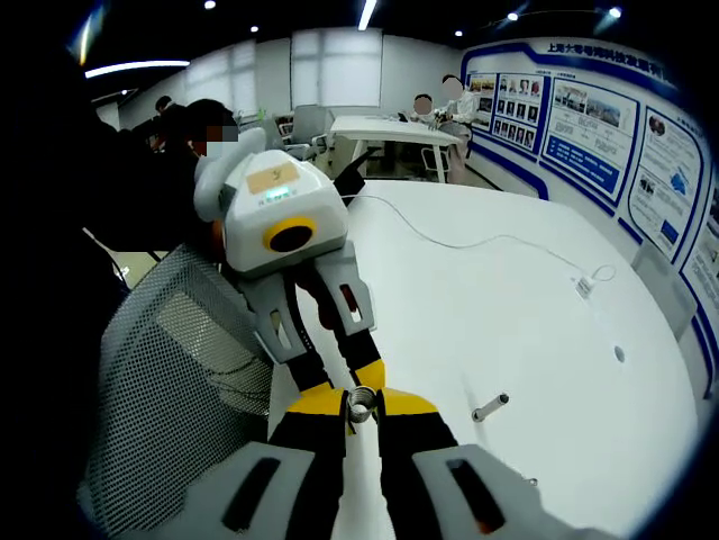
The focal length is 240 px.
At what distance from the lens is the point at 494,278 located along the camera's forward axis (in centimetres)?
37.6

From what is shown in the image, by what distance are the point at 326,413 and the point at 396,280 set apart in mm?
298

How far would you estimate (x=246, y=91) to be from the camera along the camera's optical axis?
292.2 cm

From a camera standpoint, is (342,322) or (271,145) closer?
(342,322)

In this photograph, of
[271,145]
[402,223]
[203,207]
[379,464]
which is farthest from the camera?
[271,145]

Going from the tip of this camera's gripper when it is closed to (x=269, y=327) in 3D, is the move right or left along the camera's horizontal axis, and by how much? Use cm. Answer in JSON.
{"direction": "left", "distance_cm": 6.4}

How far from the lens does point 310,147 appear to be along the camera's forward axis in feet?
6.874

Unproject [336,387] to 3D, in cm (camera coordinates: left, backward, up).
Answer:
(2.9, -23.6, -11.8)

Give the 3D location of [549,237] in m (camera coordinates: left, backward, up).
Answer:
(-0.526, -0.513, 0.114)

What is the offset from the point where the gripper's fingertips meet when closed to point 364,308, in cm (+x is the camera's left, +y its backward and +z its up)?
(0.4, -3.1, 4.1)

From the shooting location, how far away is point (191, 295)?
19.2cm

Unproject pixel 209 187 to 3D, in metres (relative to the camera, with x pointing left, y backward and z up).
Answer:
(0.075, -0.092, 0.044)

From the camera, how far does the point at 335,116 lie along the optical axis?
3.678m

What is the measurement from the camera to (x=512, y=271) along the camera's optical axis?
0.393 m

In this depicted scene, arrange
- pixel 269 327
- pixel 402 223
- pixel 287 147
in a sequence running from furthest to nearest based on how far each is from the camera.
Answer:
pixel 287 147 → pixel 402 223 → pixel 269 327

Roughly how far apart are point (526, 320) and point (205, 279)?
43.6 centimetres

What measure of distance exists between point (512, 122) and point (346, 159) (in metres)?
2.338

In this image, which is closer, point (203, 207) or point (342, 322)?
point (203, 207)

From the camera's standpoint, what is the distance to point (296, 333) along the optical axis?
0.144m

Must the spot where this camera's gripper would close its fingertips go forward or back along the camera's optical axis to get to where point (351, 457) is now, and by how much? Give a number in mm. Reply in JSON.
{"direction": "forward", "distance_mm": 55}

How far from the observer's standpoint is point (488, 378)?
0.242 metres

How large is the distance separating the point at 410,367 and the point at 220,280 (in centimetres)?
23.3

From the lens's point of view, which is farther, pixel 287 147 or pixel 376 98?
pixel 376 98

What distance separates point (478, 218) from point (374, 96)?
14.169 feet

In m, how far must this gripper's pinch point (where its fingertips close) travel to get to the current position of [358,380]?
0.025

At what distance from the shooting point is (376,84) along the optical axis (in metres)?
3.284

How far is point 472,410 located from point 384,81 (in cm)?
481.1
